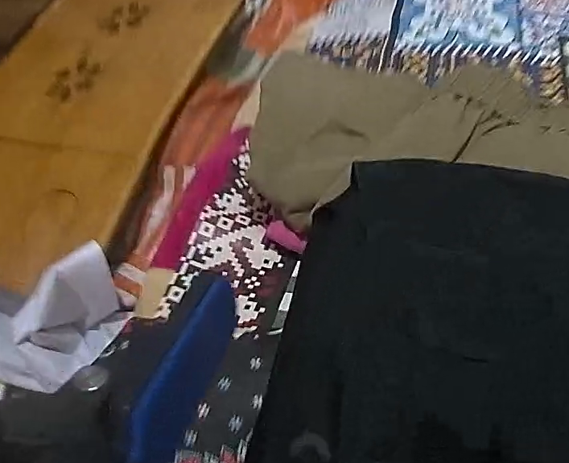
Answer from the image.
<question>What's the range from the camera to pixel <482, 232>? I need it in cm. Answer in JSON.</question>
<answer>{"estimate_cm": 25.3}</answer>
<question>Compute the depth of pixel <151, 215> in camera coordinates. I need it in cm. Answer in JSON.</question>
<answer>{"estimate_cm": 48.9}</answer>
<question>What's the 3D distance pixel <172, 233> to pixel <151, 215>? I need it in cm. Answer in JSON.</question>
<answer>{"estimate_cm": 15.0}</answer>
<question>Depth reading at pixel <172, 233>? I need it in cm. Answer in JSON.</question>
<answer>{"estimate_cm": 35.0}</answer>
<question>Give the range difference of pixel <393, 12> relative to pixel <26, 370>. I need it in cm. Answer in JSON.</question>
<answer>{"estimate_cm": 15.1}</answer>
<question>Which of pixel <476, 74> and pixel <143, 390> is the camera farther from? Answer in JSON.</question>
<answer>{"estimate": "pixel <476, 74>"}</answer>
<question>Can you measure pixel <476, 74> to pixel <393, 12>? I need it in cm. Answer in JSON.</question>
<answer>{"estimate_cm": 19.2}</answer>
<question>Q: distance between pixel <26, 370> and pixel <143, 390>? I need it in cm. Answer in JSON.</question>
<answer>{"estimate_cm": 34.4}</answer>
